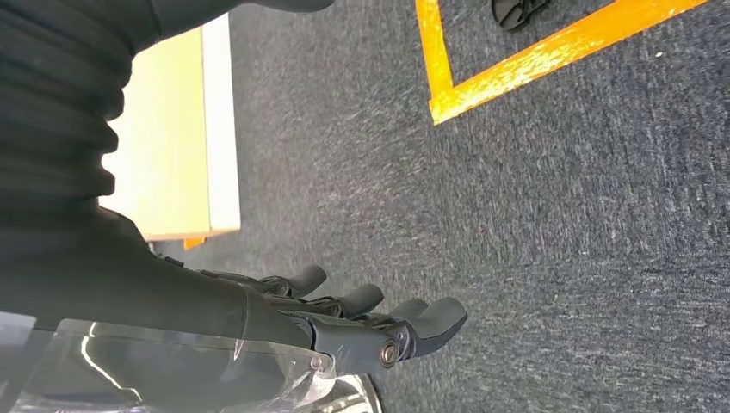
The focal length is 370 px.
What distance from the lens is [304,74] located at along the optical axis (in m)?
1.200

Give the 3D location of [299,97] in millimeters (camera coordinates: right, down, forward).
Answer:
(-215, -378, 1229)

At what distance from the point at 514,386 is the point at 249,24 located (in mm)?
1576

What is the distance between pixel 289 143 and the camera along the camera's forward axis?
4.210 feet

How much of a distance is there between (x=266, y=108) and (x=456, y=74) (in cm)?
87.2

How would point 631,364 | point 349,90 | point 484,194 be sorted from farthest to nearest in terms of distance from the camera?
point 349,90 → point 484,194 → point 631,364

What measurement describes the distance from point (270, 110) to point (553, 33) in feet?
3.366

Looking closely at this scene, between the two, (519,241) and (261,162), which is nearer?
(519,241)

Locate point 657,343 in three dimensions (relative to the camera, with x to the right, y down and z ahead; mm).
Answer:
(406, 183, 507)

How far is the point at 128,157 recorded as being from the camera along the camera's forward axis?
1463 millimetres

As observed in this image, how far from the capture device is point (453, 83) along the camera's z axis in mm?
752

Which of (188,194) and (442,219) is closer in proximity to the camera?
(442,219)

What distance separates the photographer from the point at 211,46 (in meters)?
1.653

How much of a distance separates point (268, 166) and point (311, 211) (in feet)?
1.129

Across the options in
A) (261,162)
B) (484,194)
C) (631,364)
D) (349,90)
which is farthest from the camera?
(261,162)

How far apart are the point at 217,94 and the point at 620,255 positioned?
64.02 inches

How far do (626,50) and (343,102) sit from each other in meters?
0.682

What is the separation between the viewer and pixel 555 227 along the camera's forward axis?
607 millimetres

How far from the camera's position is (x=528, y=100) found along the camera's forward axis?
63.5 centimetres

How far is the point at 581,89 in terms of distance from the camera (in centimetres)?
56.9

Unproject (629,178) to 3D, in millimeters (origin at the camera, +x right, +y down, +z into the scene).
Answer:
(380, -47, 525)

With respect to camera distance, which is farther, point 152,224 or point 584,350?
point 152,224

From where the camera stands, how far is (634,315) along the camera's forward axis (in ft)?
1.727
